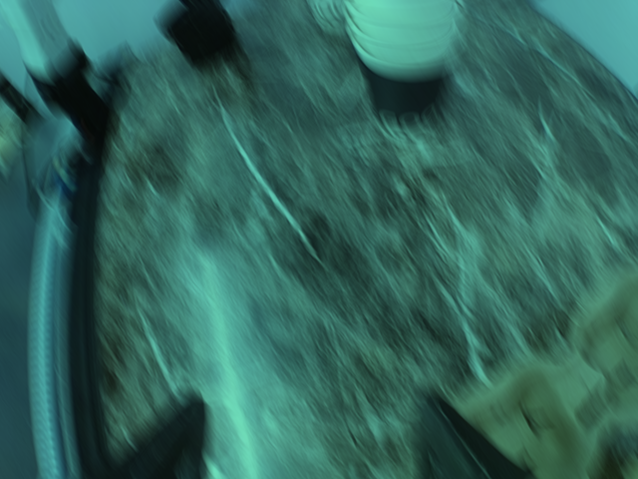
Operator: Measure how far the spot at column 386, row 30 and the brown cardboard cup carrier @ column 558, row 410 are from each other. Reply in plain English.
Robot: Straight-line distance, the spot at column 386, row 30 to the brown cardboard cup carrier @ column 558, row 410: 27.7 cm.
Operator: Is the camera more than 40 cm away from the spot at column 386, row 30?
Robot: No
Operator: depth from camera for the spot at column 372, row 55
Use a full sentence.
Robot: The estimated depth of the spot at column 372, row 55 from the camera is 22.2 cm.
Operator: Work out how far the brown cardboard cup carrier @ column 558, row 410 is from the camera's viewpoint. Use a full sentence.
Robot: The brown cardboard cup carrier @ column 558, row 410 appears at a camera distance of 16.1 cm.
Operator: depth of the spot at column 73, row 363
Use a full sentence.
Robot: The spot at column 73, row 363 appears at a camera distance of 29.1 cm.
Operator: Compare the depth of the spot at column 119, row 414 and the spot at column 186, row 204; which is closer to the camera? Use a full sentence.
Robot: Looking at the spot at column 119, row 414 and the spot at column 186, row 204, what sits nearer the lens is the spot at column 119, row 414.
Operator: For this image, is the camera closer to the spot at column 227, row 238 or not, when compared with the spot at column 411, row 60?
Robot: No
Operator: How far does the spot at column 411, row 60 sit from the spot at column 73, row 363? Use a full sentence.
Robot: The vector from the spot at column 73, row 363 to the spot at column 411, row 60 has a length of 42.6 cm.
